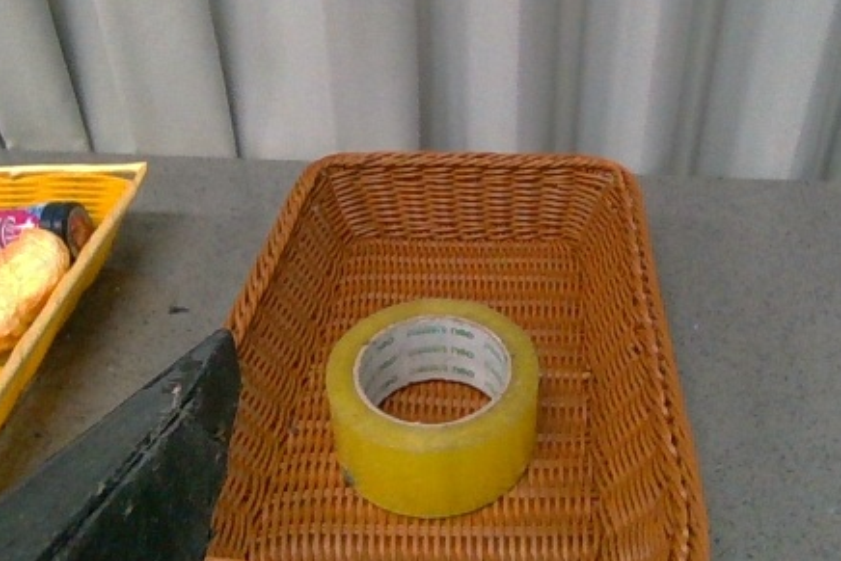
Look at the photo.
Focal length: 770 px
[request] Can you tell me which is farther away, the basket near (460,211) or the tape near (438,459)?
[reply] basket
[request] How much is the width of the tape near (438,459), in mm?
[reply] 102
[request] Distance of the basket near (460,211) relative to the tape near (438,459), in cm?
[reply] 25.5
